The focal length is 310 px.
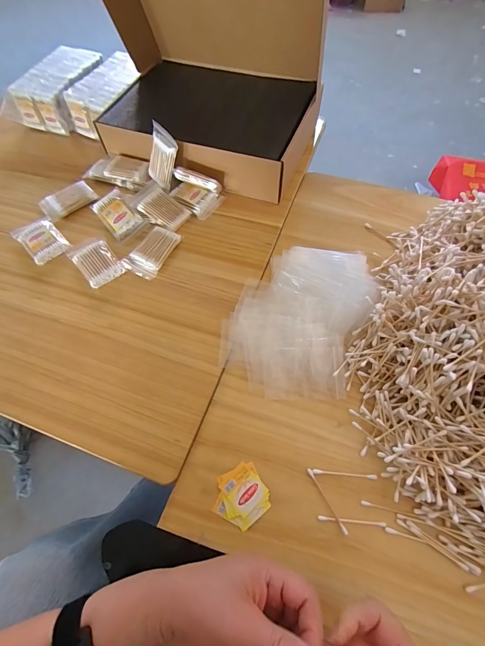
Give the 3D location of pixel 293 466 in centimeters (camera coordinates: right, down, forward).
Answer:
(6.0, 16.8, 36.4)

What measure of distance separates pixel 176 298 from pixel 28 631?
0.364 m

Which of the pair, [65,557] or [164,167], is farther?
[164,167]

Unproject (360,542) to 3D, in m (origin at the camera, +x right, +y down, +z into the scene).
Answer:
(0.124, 0.232, 0.330)

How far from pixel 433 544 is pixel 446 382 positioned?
16.7cm

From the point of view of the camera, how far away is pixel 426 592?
1.002ft

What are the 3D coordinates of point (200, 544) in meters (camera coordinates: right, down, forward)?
(-0.044, 0.234, 0.332)

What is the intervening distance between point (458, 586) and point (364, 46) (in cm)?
228.2

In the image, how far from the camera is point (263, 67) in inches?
22.54

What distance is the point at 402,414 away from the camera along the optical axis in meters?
0.360

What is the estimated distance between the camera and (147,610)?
0.233 metres

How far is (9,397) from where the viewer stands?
1.315ft

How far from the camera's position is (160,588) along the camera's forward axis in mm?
240

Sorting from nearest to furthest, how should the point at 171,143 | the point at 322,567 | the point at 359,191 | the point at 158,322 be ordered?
the point at 322,567, the point at 158,322, the point at 171,143, the point at 359,191

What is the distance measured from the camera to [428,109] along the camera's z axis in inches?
58.88

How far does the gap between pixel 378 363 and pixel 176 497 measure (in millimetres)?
289

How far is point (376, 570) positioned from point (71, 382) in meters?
0.409

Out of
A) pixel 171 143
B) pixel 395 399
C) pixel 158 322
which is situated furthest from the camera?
pixel 171 143

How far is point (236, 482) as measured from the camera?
35.4cm

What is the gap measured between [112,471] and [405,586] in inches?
29.06

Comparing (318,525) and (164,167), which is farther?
(164,167)

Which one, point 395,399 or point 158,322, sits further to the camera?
point 158,322

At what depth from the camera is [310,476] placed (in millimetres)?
358
